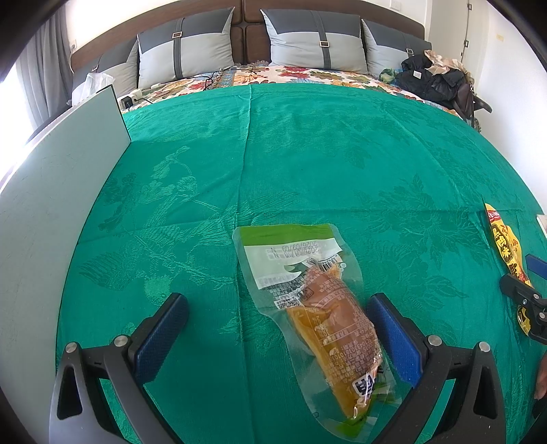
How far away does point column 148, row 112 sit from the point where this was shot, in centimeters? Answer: Its depth is about 30.9 centimeters.
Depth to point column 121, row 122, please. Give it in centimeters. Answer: I'd estimate 20.3 centimeters.
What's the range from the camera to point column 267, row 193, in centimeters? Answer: Roughly 16.1 centimeters.
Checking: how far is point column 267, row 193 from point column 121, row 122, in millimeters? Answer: Close to 248 millimeters.
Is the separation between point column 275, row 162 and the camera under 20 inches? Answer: Yes.
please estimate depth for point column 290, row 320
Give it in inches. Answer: That's 3.7 inches.
